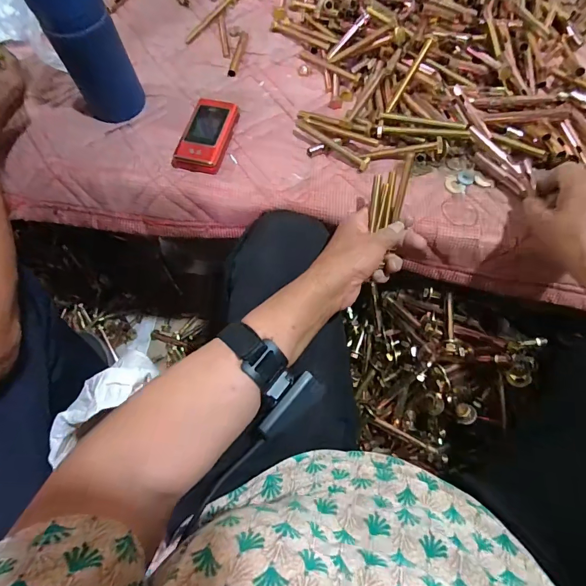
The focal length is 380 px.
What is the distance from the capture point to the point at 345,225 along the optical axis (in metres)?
0.390

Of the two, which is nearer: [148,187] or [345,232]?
[345,232]

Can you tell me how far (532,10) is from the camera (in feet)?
1.710

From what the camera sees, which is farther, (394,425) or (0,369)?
(394,425)

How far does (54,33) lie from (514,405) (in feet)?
2.381

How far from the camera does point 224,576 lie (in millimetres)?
218

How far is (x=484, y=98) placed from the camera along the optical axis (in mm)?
465

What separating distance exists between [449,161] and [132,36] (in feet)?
1.649

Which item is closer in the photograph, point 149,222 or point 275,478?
point 275,478

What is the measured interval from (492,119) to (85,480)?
21.97 inches

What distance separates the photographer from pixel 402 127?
1.522 ft

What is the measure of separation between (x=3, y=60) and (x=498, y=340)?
0.679 meters

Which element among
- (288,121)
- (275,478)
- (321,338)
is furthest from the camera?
(288,121)

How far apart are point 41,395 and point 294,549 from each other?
0.388 meters

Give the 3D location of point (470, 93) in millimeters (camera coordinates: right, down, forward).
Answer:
(223, -251, 473)

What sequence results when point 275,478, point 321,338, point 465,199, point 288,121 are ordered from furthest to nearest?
point 288,121 → point 465,199 → point 321,338 → point 275,478

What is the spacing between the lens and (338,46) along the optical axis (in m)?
0.529

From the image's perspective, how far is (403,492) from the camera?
33.3 centimetres

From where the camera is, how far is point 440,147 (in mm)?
439

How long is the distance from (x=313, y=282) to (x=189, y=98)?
0.355 m

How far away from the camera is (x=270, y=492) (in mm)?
334

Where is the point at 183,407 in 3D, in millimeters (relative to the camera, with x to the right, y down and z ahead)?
(-86, 90, 296)

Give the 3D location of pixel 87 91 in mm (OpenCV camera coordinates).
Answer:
(-263, -258, 482)
